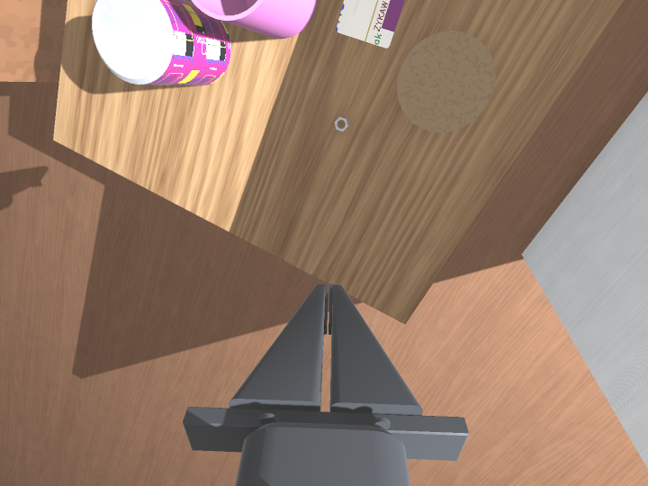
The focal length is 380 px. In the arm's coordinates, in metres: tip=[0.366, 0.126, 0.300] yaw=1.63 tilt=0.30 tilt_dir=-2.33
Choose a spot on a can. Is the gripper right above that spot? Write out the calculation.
Can: pixel (160, 41)
Spot straight below the gripper: (381, 176)
Offset right in the picture ≈ -0.172 m
Offset up in the picture ≈ 0.117 m
Picture right, in the arm's axes = (cos(yaw), sin(yaw)) = (cos(1.63), sin(1.63)) = (-0.059, 0.998)
Picture up, in the arm's axes = (-sin(yaw), cos(yaw)) = (-0.998, -0.059)
Move = offset right × picture right + offset up × picture up = -0.172 × (-0.059, 0.998) + 0.117 × (-0.998, -0.059) = (-0.107, -0.179) m
Target = tip + move = (0.366, 0.126) + (-0.107, -0.179) = (0.259, -0.053) m
Distance to move = √((-0.107)² + (-0.179)²) = 0.209 m
Lined up (within 0.02 m)? 0.209 ≥ 0.02, so no
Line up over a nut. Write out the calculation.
Nut: pixel (337, 123)
Spot straight below the gripper: (381, 176)
Offset right in the picture ≈ -0.050 m
Offset up in the picture ≈ 0.053 m
Picture right, in the arm's axes = (cos(yaw), sin(yaw)) = (cos(1.63), sin(1.63)) = (-0.059, 0.998)
Picture up, in the arm's axes = (-sin(yaw), cos(yaw)) = (-0.998, -0.059)
Move = offset right × picture right + offset up × picture up = -0.050 × (-0.059, 0.998) + 0.053 × (-0.998, -0.059) = (-0.050, -0.053) m
Target = tip + move = (0.366, 0.126) + (-0.050, -0.053) = (0.316, 0.073) m
Distance to move = √((-0.050)² + (-0.053)²) = 0.073 m
Already lined up (within 0.02 m)? 0.073 ≥ 0.02, so no
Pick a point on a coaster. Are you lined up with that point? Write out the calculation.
Coaster: pixel (445, 81)
Spot straight below the gripper: (381, 176)
Offset right in the picture ≈ 0.052 m
Offset up in the picture ≈ 0.095 m
Picture right, in the arm's axes = (cos(yaw), sin(yaw)) = (cos(1.63), sin(1.63)) = (-0.059, 0.998)
Picture up, in the arm's axes = (-sin(yaw), cos(yaw)) = (-0.998, -0.059)
Move = offset right × picture right + offset up × picture up = 0.052 × (-0.059, 0.998) + 0.095 × (-0.998, -0.059) = (-0.098, 0.046) m
Target = tip + move = (0.366, 0.126) + (-0.098, 0.046) = (0.268, 0.172) m
Distance to move = √((-0.098)² + 0.046²) = 0.108 m
Lined up (within 0.02 m)? 0.108 ≥ 0.02, so no
